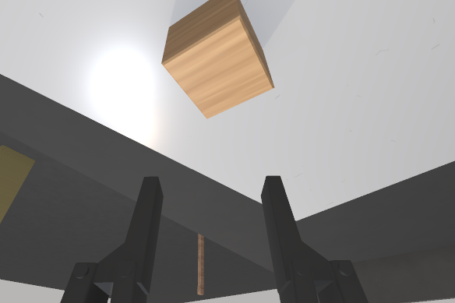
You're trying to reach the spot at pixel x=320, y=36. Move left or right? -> right
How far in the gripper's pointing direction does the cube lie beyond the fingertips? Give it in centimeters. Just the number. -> 7.9
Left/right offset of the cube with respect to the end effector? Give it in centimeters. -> right: 0.4
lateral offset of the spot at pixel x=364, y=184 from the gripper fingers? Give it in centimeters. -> right: 23.7
